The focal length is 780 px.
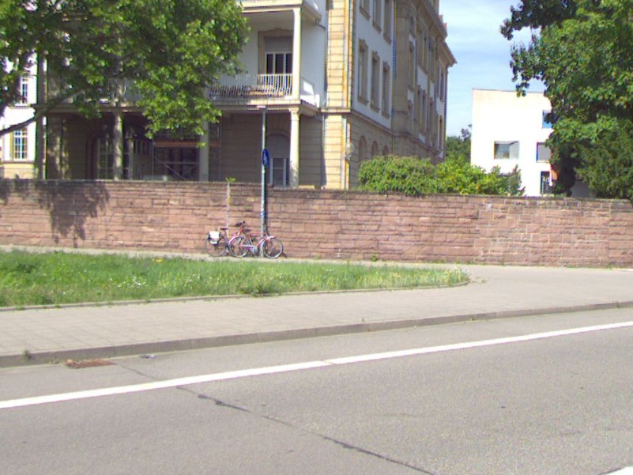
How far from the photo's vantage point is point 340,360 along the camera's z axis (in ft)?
29.3

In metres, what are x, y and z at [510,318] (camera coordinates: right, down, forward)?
(3.26, 1.31, 13.14)

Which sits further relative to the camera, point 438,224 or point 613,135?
point 613,135

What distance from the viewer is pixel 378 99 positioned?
43904 millimetres

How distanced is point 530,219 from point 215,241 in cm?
1038

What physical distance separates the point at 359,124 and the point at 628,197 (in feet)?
51.4

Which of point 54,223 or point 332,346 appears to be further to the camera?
point 54,223

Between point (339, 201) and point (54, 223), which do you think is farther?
point (54, 223)

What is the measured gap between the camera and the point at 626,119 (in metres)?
27.9

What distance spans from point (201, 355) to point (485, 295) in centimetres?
780

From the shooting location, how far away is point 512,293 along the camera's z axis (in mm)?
16180

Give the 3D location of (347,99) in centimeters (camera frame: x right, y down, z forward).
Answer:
(149, -634, 3729)

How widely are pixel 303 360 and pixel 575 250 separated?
64.5 feet

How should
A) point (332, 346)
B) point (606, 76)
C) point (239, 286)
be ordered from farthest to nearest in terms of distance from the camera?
point (606, 76)
point (239, 286)
point (332, 346)

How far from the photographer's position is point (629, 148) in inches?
1048

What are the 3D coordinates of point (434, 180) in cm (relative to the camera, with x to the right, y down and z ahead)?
(385, -178, 2548)

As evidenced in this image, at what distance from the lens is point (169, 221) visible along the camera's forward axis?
25.8m

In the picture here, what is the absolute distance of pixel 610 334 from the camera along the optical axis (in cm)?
1128

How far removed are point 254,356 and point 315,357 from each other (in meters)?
0.71

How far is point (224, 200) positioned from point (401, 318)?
1424cm

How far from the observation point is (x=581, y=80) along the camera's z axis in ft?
96.4

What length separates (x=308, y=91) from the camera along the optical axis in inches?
1459

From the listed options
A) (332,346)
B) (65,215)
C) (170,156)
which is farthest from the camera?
(170,156)
